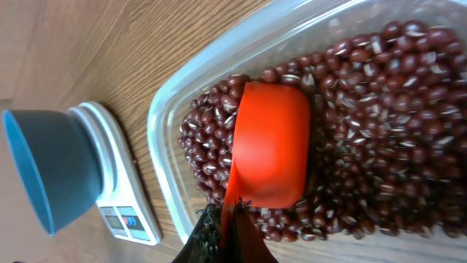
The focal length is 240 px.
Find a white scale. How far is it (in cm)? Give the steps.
Location: (122, 204)
Edge pixels: (84, 102), (137, 242)
Size in the image = sqrt((137 - 84)^2 + (242 - 102)^2) = 150 px
Actual size ≈ 21.6 cm
Depth = focal length * actual size / size in the image = 240 * 21.6 / 150 = 34.6 cm
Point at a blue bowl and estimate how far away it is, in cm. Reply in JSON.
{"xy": [49, 142], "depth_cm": 25.7}
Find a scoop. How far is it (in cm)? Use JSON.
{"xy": [279, 149], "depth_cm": 10.0}
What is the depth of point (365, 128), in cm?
10.2
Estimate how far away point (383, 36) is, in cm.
9.0
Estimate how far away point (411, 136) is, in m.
0.10
